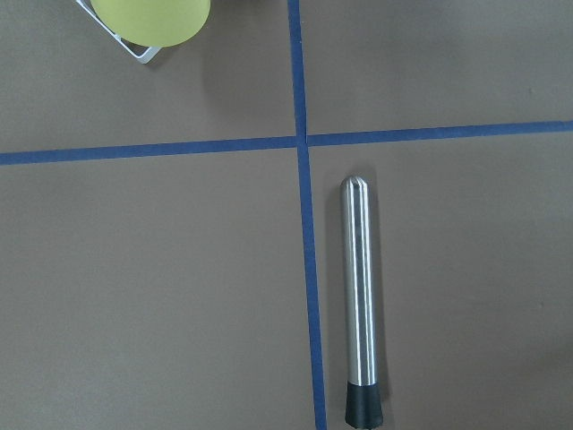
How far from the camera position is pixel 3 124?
1.135 feet

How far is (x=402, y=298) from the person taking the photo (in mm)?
369

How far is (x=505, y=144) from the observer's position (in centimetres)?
36.9

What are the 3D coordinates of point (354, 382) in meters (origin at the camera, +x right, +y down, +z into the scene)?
(0.057, 0.141, 0.355)

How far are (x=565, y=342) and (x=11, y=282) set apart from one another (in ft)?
1.613

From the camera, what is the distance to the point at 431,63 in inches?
14.28

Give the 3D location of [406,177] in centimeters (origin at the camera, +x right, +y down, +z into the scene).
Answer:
(10.4, -3.5, 36.5)

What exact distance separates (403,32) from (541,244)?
22.4cm

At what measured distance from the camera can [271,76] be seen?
14.02 inches

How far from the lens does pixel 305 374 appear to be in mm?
367

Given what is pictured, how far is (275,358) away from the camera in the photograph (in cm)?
36.5

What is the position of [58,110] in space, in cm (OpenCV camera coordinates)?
(-19.1, -8.9, 34.8)

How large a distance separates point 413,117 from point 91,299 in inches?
12.53

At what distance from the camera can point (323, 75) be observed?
1.176ft

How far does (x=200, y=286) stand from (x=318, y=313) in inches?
4.12

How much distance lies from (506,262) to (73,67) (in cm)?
41.0

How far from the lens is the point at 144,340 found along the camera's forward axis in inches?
14.11

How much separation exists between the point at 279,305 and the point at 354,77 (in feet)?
0.682
